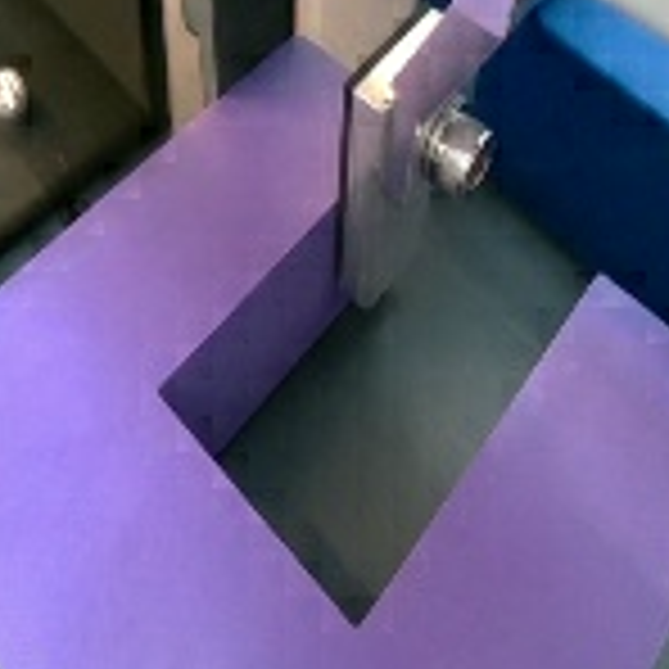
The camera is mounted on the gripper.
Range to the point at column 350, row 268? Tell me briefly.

14.6 cm or so.

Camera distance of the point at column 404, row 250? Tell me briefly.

Somewhere near 15.4 cm.

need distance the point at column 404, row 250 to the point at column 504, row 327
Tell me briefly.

2.6 cm or so.

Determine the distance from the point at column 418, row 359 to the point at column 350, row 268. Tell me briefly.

Approximately 2.1 cm.

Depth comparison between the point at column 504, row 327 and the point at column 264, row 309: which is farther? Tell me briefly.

My answer is the point at column 504, row 327.

